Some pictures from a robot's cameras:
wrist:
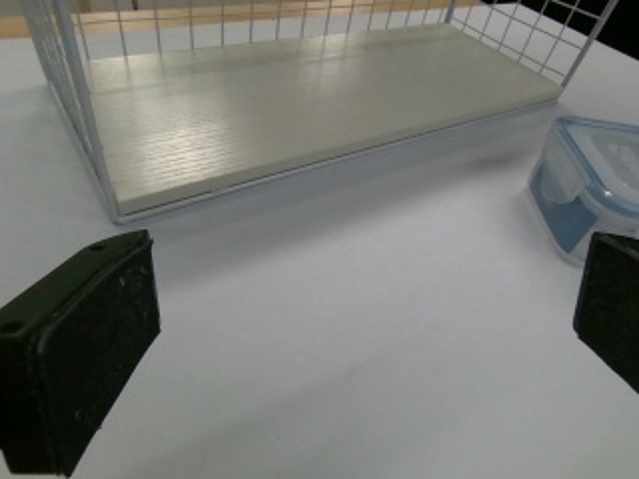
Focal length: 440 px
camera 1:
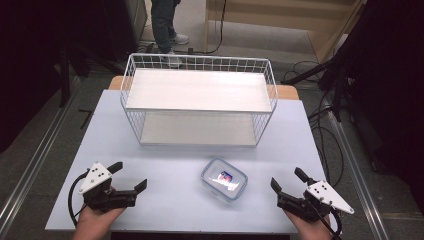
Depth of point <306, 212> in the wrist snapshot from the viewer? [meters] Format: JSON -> {"value_m": 0.247}
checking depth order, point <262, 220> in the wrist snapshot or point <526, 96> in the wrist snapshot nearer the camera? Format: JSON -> {"value": "point <262, 220> in the wrist snapshot"}
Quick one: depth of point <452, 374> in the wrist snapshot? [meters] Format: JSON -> {"value_m": 0.192}
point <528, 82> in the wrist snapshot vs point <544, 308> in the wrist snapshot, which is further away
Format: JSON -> {"value": "point <528, 82> in the wrist snapshot"}
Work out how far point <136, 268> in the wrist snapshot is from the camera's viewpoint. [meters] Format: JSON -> {"value_m": 0.081}
